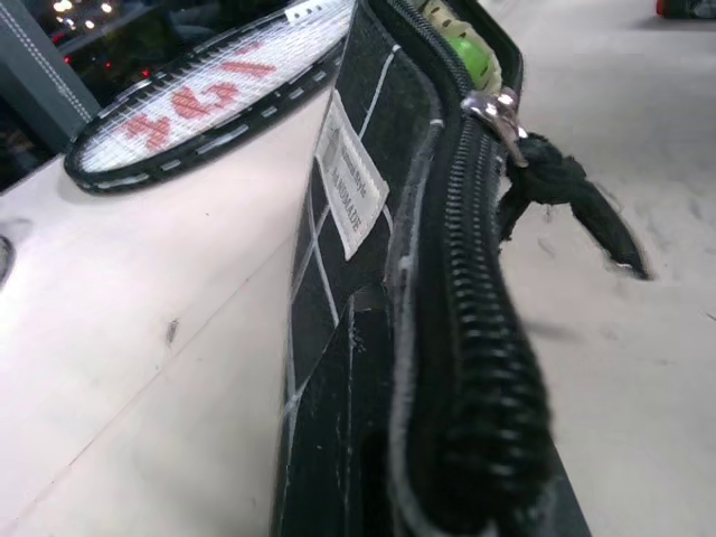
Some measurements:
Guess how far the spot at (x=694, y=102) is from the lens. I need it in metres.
It's roughly 0.218 m from the lens.
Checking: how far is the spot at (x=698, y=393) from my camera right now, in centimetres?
12.6 cm.
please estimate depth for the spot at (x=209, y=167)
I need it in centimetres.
Roughly 35.3 cm.
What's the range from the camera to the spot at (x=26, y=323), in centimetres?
27.7 cm, roughly.
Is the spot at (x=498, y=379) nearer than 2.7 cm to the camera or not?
No
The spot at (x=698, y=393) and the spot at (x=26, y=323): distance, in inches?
~13.5 in
